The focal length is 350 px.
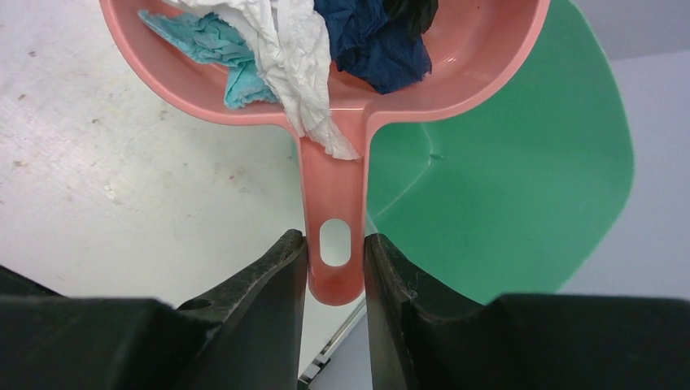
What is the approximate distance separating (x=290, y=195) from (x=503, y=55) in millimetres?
362

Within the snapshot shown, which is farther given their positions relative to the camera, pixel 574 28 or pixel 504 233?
pixel 504 233

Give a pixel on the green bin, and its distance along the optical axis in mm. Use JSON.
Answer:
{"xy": [521, 179], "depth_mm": 371}

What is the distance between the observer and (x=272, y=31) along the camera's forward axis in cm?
10.1

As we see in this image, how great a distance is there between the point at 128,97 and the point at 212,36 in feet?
1.051

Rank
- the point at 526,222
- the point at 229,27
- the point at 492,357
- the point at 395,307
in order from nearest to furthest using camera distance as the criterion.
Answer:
the point at 492,357
the point at 395,307
the point at 229,27
the point at 526,222

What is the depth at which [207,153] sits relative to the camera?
1.349 ft

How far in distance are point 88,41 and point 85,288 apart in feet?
0.872

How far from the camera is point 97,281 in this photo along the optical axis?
1.300 feet

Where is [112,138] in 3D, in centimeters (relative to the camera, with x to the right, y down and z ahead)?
(-24.6, -6.0, 37.5)

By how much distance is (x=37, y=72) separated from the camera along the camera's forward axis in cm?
34.2

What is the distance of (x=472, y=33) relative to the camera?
13.3 centimetres

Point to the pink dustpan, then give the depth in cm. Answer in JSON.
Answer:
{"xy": [456, 73], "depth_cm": 13.6}

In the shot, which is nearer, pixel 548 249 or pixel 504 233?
pixel 548 249

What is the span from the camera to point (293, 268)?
0.336 ft

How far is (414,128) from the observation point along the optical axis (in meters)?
0.496

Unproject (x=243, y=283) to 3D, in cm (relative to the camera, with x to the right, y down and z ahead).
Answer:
(-2.4, 2.2, 8.6)

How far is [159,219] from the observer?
1.335 ft

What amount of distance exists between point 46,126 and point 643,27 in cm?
74.5
